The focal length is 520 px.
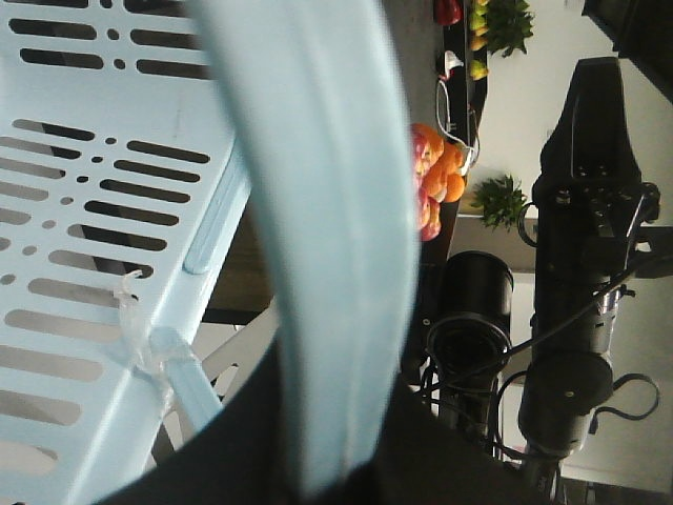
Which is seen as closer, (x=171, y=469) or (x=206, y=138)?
(x=171, y=469)

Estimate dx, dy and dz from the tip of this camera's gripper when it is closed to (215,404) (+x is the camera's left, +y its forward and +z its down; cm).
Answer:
(3.8, 6.2, 3.1)

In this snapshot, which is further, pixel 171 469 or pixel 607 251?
pixel 607 251

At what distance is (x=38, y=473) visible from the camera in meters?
0.18

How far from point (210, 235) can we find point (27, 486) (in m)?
0.13

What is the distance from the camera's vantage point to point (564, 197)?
12.98 inches

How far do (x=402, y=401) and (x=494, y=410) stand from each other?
402mm

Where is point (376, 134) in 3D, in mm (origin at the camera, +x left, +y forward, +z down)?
(-6, 53, -10)

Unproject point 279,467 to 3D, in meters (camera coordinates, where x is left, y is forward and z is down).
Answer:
(0.005, 0.065, 0.029)

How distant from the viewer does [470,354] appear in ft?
1.52

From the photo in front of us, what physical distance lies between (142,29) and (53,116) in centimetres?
7.5

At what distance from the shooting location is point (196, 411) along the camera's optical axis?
182 millimetres

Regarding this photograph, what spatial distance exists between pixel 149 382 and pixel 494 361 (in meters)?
0.32

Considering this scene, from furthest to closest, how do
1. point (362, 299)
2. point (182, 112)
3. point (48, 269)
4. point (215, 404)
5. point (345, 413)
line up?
point (182, 112) > point (48, 269) > point (215, 404) > point (345, 413) > point (362, 299)

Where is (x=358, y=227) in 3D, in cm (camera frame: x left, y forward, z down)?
(-0.4, 5.4, 0.0)

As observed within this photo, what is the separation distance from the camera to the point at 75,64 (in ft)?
0.99

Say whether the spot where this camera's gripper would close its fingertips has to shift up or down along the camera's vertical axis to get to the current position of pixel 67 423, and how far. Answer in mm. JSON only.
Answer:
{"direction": "down", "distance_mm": 43}

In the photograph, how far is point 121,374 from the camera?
0.21m

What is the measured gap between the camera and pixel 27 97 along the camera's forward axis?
308 mm

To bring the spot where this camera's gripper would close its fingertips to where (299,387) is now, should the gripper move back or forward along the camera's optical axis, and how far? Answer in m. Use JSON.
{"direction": "back", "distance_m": 0.036}

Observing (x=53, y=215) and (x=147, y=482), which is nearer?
(x=147, y=482)

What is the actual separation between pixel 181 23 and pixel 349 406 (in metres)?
0.26

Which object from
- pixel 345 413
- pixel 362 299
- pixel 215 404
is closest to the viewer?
pixel 362 299

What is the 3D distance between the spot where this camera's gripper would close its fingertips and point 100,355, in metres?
0.14

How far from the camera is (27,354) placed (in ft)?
0.71

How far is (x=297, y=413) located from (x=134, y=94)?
0.27 metres

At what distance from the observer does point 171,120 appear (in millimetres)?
305
